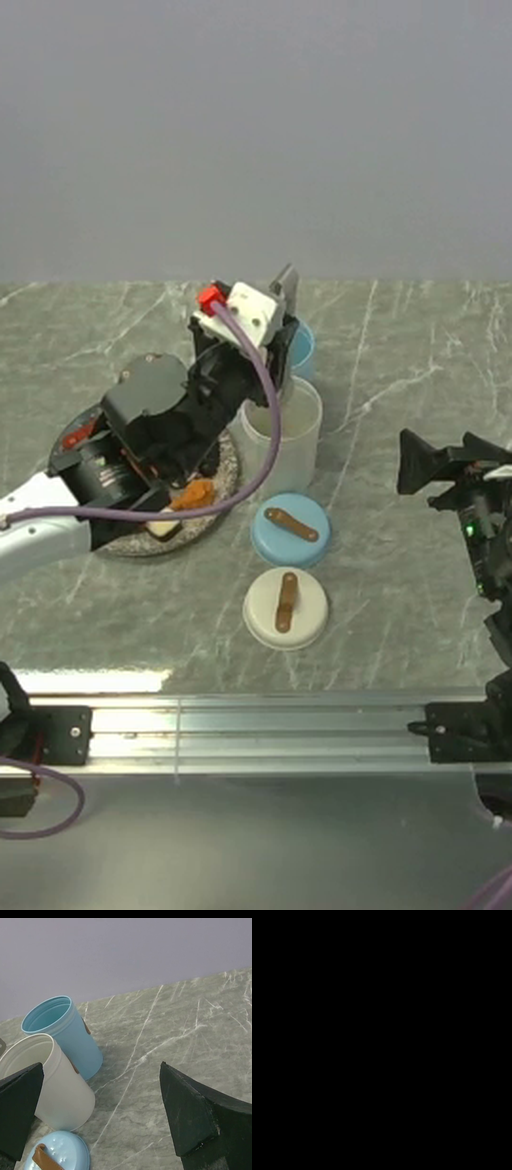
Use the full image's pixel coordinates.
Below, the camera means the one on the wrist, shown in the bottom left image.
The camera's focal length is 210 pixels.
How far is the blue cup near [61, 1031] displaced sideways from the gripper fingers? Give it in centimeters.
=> left 7.7 cm
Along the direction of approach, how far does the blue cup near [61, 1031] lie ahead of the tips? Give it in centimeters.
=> 17.0 cm
